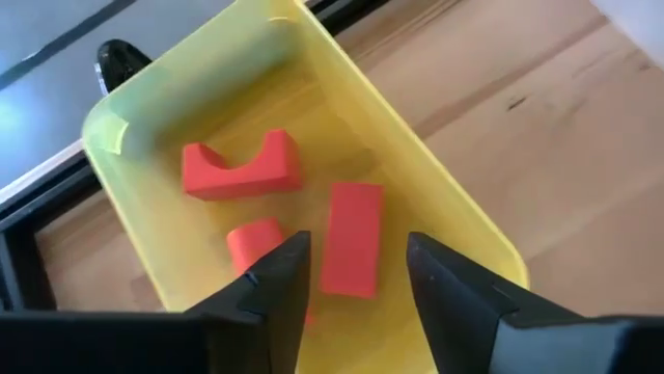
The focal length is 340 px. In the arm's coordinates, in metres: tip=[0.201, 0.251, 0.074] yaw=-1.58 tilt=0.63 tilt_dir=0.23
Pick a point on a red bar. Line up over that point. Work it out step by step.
Red bar: at (354, 226)
Where the gripper would land: (376, 260)
Offset right in the picture ≈ -0.011 m
Offset up in the picture ≈ 0.018 m
Picture right, in the arm's axes = (cos(yaw), sin(yaw)) = (cos(-1.58), sin(-1.58)) = (-0.009, -1.000)
Picture up, in the arm's axes = (-sin(yaw), cos(yaw)) = (1.000, -0.009)
Move = offset right × picture right + offset up × picture up = -0.011 × (-0.009, -1.000) + 0.018 × (1.000, -0.009) = (0.018, 0.011) m
Goal = tip + move = (0.201, 0.251) + (0.018, 0.011) = (0.219, 0.262) m
Length of the move = √(0.018² + 0.011²) = 0.021 m
Lined up to begin with (within 0.02 m)? 0.021 ≥ 0.02, so no
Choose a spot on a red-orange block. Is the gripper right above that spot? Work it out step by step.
Red-orange block: at (213, 182)
Where the gripper would land: (376, 260)
Offset right in the picture ≈ -0.089 m
Offset up in the picture ≈ 0.043 m
Picture right, in the arm's axes = (cos(yaw), sin(yaw)) = (cos(-1.58), sin(-1.58)) = (-0.009, -1.000)
Picture up, in the arm's axes = (-sin(yaw), cos(yaw)) = (1.000, -0.009)
Move = offset right × picture right + offset up × picture up = -0.089 × (-0.009, -1.000) + 0.043 × (1.000, -0.009) = (0.044, 0.089) m
Goal = tip + move = (0.201, 0.251) + (0.044, 0.089) = (0.245, 0.340) m
Length of the move = √(0.044² + 0.089²) = 0.099 m
Lined up (within 0.02 m)? 0.099 ≥ 0.02, so no
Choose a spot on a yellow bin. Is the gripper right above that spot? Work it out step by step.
Yellow bin: at (259, 76)
Where the gripper would land: (376, 260)
Offset right in the picture ≈ -0.072 m
Offset up in the picture ≈ 0.119 m
Picture right, in the arm's axes = (cos(yaw), sin(yaw)) = (cos(-1.58), sin(-1.58)) = (-0.009, -1.000)
Picture up, in the arm's axes = (-sin(yaw), cos(yaw)) = (1.000, -0.009)
Move = offset right × picture right + offset up × picture up = -0.072 × (-0.009, -1.000) + 0.119 × (1.000, -0.009) = (0.120, 0.071) m
Goal = tip + move = (0.201, 0.251) + (0.120, 0.071) = (0.321, 0.322) m
Length of the move = √(0.120² + 0.071²) = 0.139 m
Lined up (within 0.02 m)? 0.139 ≥ 0.02, so no
